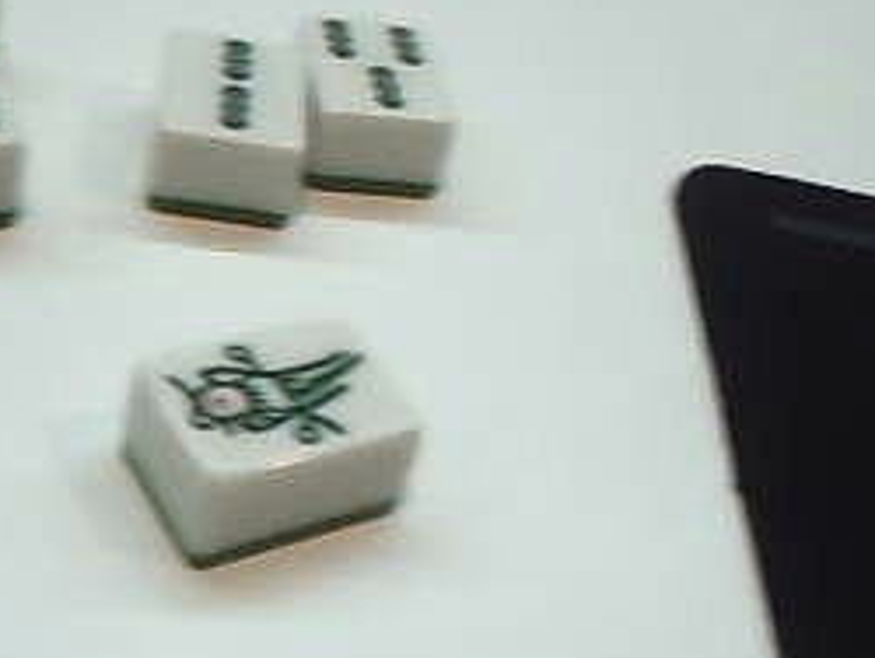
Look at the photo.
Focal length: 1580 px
What gripper opening do I need for the bird-marked tile? Use centimetres.
Answer: 5cm.
So how far away from us is the bird-marked tile in this picture? Use centimetres.
Answer: 27cm.
